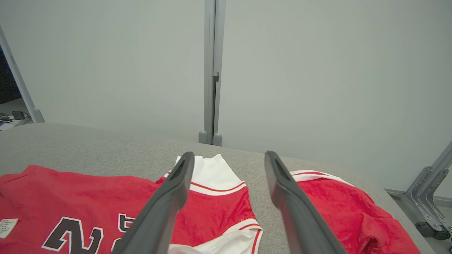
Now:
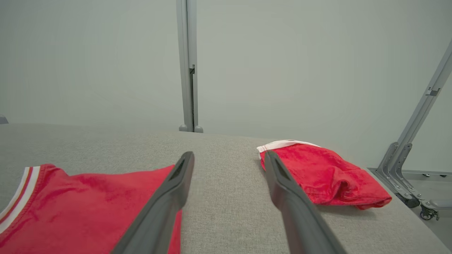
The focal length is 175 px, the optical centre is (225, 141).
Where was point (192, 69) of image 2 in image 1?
[216, 76]
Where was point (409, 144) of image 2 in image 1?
[445, 170]
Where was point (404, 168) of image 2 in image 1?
[436, 194]
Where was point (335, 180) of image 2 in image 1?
[364, 233]
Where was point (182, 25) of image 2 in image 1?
[209, 32]
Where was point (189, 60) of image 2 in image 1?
[213, 67]
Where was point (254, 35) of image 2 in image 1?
[283, 44]
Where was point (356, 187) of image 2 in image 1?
[385, 243]
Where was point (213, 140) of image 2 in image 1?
[232, 160]
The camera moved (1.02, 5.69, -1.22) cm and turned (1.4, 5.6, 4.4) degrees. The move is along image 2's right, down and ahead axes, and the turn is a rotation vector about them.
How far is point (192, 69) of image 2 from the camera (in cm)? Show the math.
In image 1: (216, 76)
Lens distortion: small
Without the rotation = (216, 76) rotated by (-1.4, -5.6, -4.4) degrees = (194, 82)
Disparity in y = 82 - 69 = 13 px
Pixels from centre = 82 - 141 = -59 px
Depth = (focal length × move down - pixels from centre × move ahead) / disparity = (175 × 5.69 - (-59) × (-1.22)) / 13 = (995.75 - 71.98) / 13 = 923.77 / 13 = 71.1 cm
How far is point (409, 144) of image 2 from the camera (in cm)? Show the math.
In image 1: (445, 170)
Lens distortion: too large to triangulate
Depth by eye ≈ 77.8 cm
